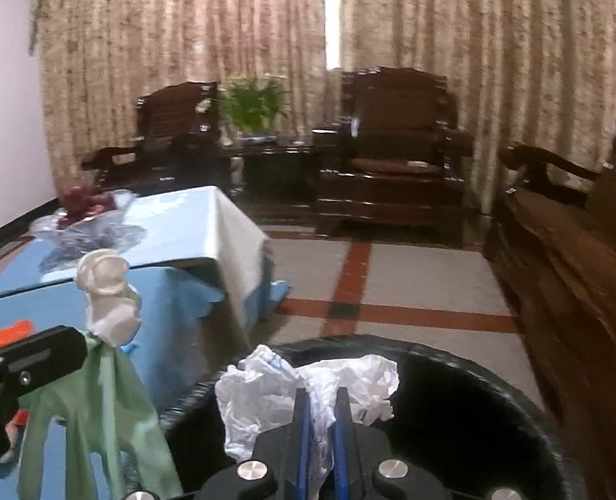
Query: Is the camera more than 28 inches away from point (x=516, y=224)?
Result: Yes.
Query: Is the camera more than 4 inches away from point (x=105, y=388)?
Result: Yes.
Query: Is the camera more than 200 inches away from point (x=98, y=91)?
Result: No.
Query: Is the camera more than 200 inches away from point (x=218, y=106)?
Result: No.
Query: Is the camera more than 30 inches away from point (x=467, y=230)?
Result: Yes.
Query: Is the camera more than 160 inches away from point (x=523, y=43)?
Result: No.
